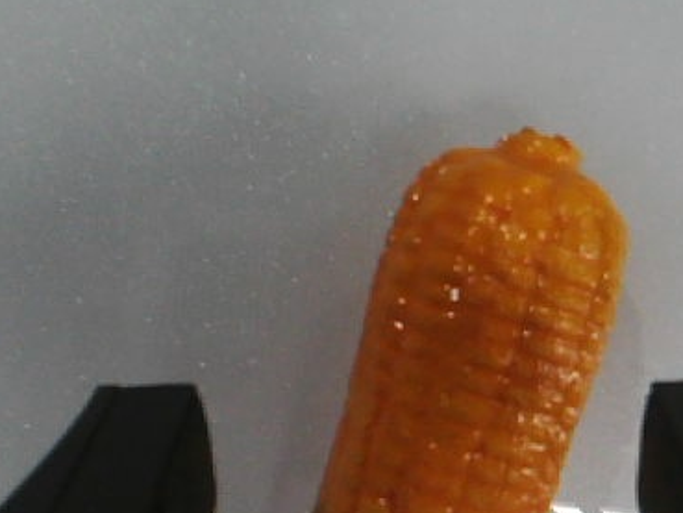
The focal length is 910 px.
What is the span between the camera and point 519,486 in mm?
145

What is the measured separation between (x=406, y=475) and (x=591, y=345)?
0.036 metres

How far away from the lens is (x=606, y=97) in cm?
19.0

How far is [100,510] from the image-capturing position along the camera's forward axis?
8.8cm

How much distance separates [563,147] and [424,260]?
3.4 centimetres

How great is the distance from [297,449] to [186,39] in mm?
89

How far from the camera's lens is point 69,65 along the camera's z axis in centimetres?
19.7

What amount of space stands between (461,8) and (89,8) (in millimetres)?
79

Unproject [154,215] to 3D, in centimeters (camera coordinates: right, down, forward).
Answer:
(-3.9, -0.9, 19.5)

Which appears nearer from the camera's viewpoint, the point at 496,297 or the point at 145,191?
the point at 496,297

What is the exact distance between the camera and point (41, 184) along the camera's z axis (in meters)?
0.197

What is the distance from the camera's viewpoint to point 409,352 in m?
0.149

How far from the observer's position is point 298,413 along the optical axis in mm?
193

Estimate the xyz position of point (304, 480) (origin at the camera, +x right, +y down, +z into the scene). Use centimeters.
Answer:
(-0.7, 4.6, 19.2)

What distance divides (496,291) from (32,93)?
11.1 cm

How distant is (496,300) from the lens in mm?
146

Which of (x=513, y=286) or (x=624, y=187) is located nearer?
(x=513, y=286)

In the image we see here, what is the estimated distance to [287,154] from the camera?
0.194 m

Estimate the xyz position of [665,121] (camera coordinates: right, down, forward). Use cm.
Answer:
(6.9, -2.9, 18.9)

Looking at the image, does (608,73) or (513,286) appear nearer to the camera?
(513,286)

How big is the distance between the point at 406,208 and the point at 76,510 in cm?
8.8
